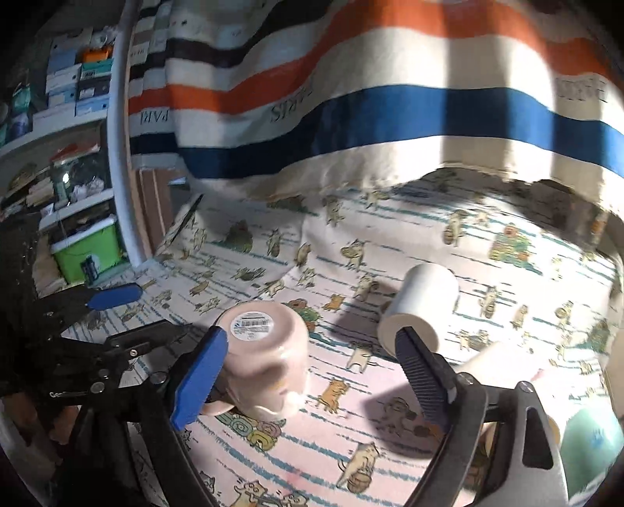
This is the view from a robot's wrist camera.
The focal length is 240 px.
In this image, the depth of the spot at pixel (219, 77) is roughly 35.4 centimetres.
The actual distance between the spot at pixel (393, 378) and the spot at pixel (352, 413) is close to 6.3 centimetres.
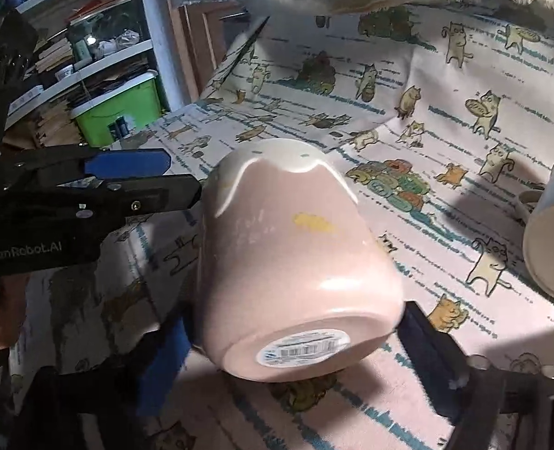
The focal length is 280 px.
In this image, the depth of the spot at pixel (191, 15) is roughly 101.1 centimetres.
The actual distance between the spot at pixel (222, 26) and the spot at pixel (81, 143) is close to 93.8 centimetres.
